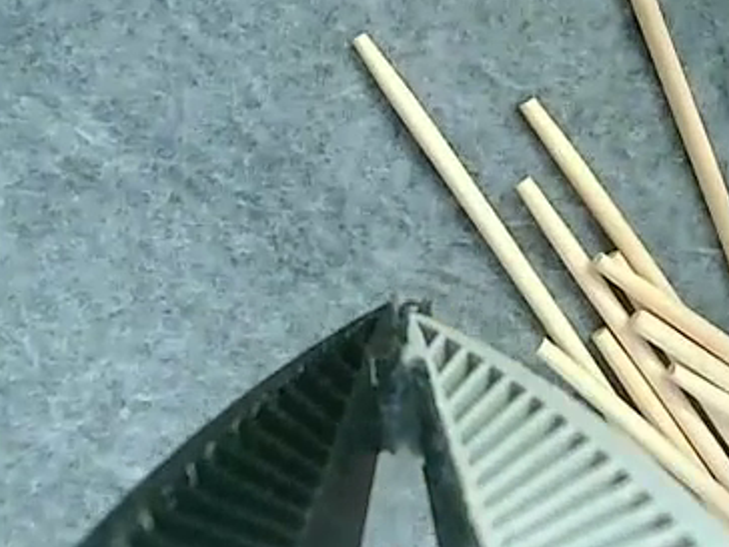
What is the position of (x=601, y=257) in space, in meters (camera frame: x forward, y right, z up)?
(0.206, 0.055, 0.004)

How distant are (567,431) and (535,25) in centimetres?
13.1

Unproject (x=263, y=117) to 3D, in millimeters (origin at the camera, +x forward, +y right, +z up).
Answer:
(205, -23, 35)

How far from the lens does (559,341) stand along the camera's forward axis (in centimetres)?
21.5

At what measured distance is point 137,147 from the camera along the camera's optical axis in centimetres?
20.3

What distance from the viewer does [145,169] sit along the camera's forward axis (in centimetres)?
20.4

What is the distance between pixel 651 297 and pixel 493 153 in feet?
0.16

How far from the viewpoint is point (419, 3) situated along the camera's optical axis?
20.4 centimetres

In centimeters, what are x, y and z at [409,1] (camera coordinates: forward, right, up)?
(20.4, 1.0, 6.3)

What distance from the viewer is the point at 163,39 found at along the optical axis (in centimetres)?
20.1

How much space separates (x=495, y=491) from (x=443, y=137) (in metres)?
0.12

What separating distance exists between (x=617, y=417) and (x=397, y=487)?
5.5cm

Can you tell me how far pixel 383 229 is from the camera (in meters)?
0.21

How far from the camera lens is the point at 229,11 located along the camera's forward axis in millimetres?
201

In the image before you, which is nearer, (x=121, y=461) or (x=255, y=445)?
(x=255, y=445)

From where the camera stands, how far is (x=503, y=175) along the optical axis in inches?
8.31

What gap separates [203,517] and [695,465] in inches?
6.24

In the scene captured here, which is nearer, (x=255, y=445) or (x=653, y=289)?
(x=255, y=445)

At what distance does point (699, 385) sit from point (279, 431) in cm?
13.4

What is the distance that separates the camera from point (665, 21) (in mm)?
210
